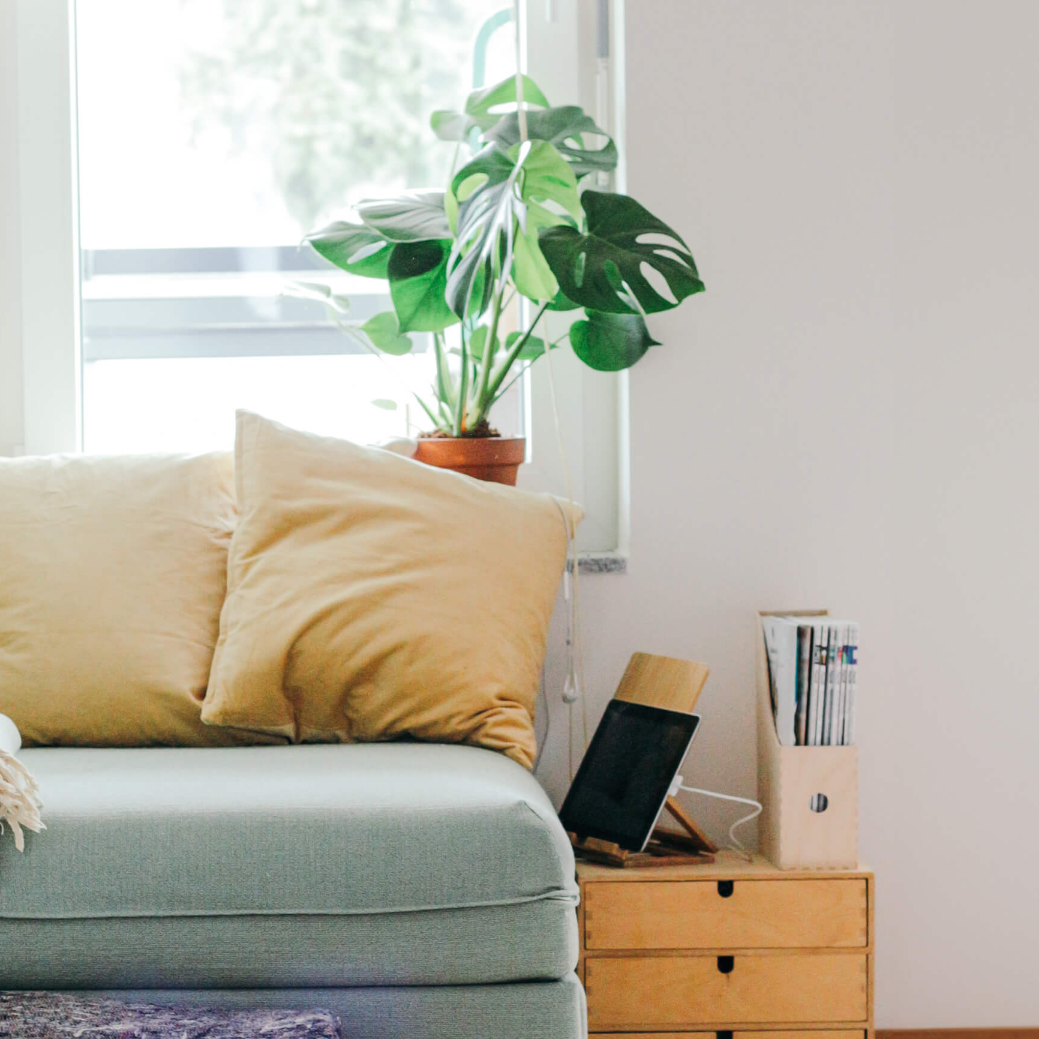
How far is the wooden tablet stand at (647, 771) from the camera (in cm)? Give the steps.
Edges: (639, 653), (639, 863)
Actual size ≈ 26.5 cm
Apparent size = 863 - 653 = 210 px
Focal length ≈ 3260 px
Depth = focal length * actual size / apparent size = 3260 * 26.5 / 210 = 411.4 cm
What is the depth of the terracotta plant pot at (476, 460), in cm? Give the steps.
Edges: (414, 455), (522, 461)
Actual size ≈ 14.2 cm
Apparent size = sqrt((522 - 414)^2 + (461 - 455)^2) = 108 px
Depth = focal length * actual size / apparent size = 3260 * 14.2 / 108 = 428.6 cm
